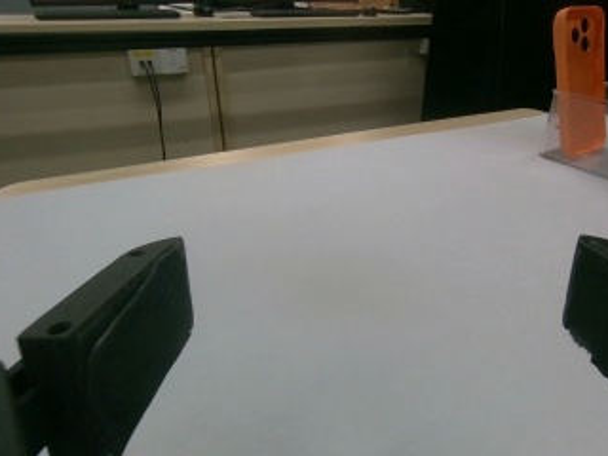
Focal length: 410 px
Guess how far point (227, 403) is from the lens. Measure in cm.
about 18.3 centimeters
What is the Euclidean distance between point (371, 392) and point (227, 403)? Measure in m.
about 0.064 meters
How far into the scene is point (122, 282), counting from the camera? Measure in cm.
about 7.4 centimeters
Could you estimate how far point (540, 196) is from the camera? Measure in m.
about 0.354 meters
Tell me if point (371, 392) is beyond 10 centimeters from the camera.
yes
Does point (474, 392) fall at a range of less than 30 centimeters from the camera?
yes
